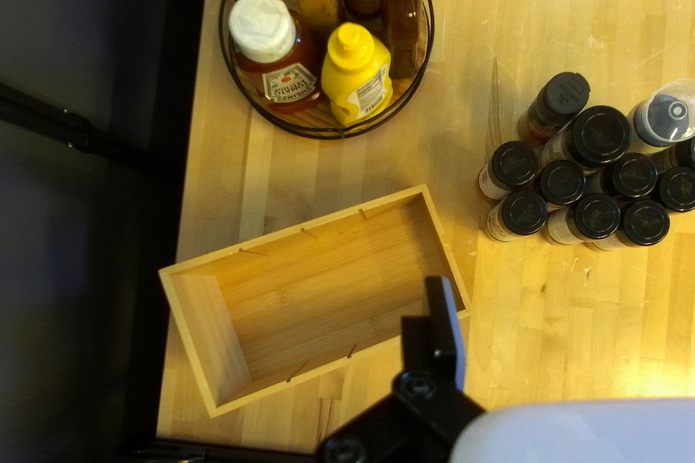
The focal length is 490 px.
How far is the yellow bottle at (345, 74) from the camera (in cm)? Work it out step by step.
Physical size ≈ 6.6 cm
Edges: (321, 76), (388, 72)
Size in the image = √((388 − 321)² + (76 − 72)²) = 67 px
Distance from the camera = focal length × physical size ÷ size in the image = 490 × 6.6 ÷ 67 = 48.3 cm
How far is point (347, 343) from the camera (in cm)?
56.8
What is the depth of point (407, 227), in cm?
57.1
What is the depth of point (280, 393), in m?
0.58
